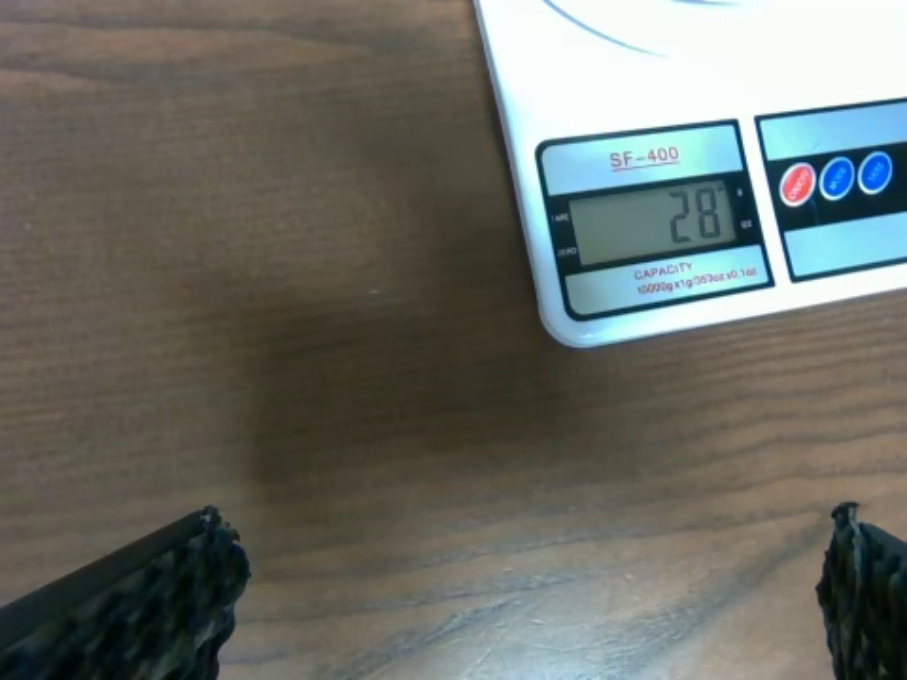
Check which is nearer my gripper tips — the scale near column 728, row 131 or the display near column 669, row 218. Answer: The display.
Is the red button within a radius of 10 centimeters around the gripper fingertips? Answer: No.
